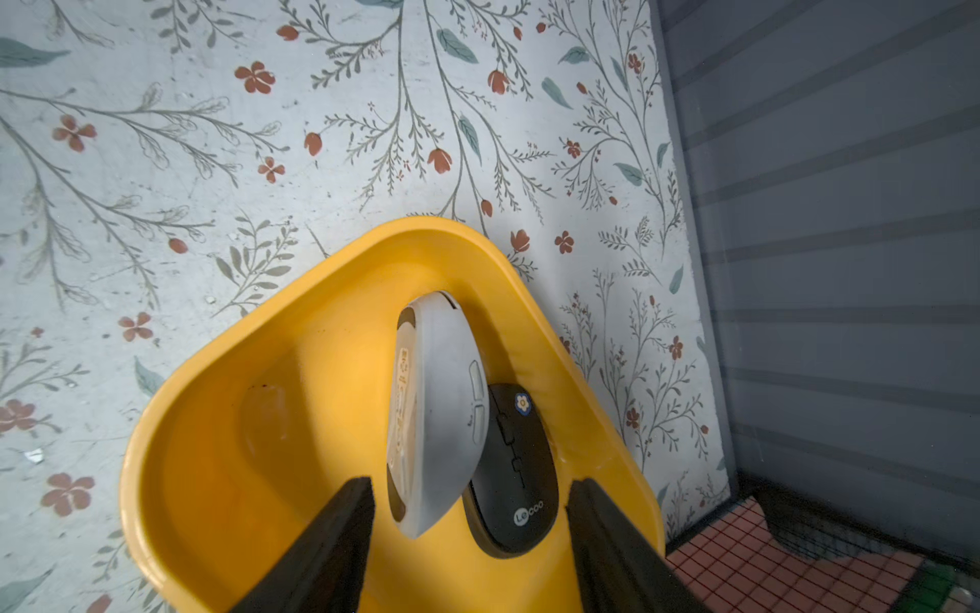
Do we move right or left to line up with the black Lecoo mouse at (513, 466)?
right
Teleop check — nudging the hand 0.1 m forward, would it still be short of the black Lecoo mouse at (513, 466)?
No
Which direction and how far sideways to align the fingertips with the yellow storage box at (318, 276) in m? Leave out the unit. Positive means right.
-0.060
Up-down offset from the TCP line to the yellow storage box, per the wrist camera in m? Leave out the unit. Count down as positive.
-0.037
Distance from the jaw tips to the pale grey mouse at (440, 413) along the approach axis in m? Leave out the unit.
0.045
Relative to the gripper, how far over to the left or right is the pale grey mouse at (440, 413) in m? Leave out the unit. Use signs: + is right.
-0.015
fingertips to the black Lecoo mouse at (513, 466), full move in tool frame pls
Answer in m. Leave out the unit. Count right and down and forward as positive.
[0.021, 0.077, 0.072]
